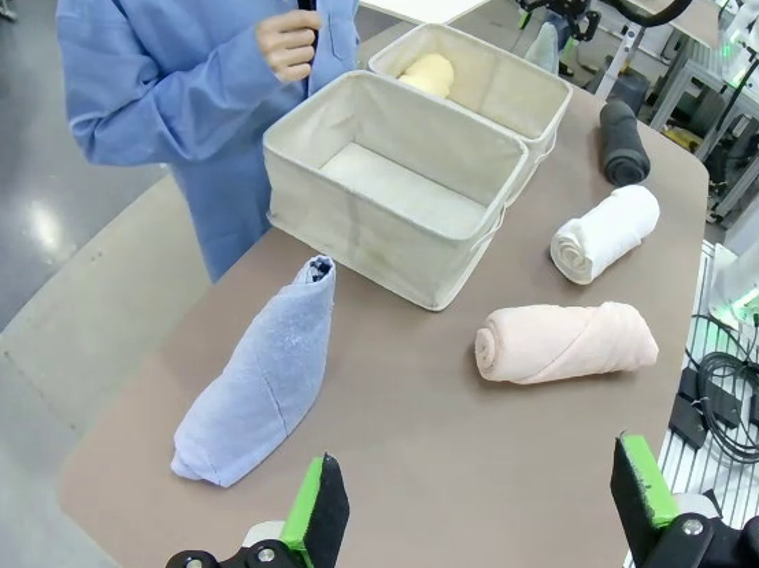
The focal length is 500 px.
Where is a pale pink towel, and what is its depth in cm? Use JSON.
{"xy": [529, 344], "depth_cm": 54.1}
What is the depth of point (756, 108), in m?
1.70
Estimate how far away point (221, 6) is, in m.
0.47
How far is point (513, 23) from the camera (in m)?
3.10
